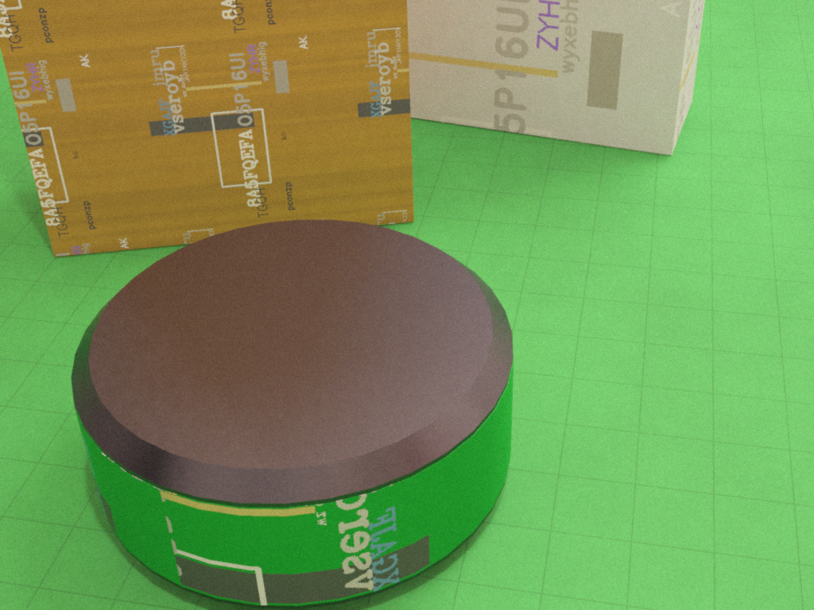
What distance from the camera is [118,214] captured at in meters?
0.299

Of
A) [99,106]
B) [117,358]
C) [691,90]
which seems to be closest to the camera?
[117,358]

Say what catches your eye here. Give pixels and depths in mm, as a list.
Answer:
- can [297,411]: 201 mm

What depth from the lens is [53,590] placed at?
21.5cm

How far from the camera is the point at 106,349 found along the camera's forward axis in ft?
0.710

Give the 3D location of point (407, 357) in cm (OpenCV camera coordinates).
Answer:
(0.0, 1.0, 21.2)

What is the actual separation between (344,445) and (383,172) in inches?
4.87

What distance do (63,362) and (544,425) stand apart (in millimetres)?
114

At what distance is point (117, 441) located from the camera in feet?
0.653

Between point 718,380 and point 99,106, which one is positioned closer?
point 718,380

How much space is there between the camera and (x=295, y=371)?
0.210 metres

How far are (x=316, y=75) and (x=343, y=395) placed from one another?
109 millimetres

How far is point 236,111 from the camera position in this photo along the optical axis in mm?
286

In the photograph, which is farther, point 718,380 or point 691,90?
point 691,90

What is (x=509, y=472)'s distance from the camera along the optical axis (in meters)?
0.236

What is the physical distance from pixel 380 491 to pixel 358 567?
0.018 metres

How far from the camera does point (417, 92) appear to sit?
355 mm

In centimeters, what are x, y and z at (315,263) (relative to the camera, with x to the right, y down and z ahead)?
(-1.9, -0.9, 23.7)
